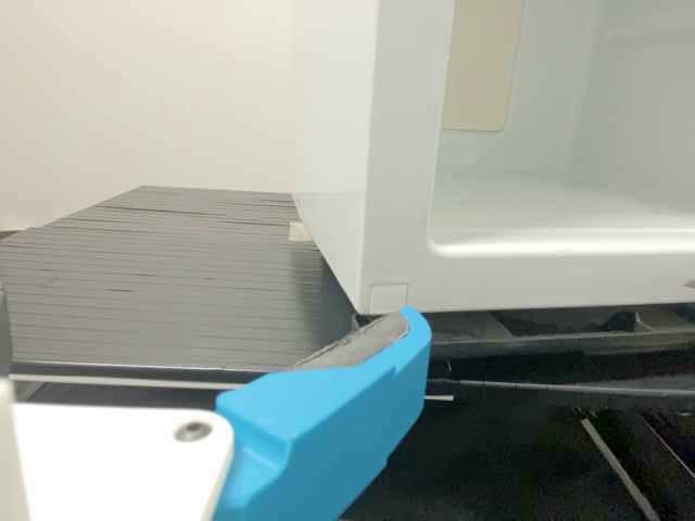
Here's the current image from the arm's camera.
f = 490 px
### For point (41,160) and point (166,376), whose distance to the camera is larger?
Point (41,160)

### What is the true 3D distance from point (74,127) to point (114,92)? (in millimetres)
About 96 millimetres

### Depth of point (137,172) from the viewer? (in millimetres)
About 872 millimetres

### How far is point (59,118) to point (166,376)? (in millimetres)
About 771 millimetres

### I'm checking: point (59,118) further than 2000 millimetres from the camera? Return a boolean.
False

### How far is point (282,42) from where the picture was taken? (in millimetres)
About 822 millimetres

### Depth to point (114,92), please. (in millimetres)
About 835 millimetres

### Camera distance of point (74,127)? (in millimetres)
About 852 millimetres

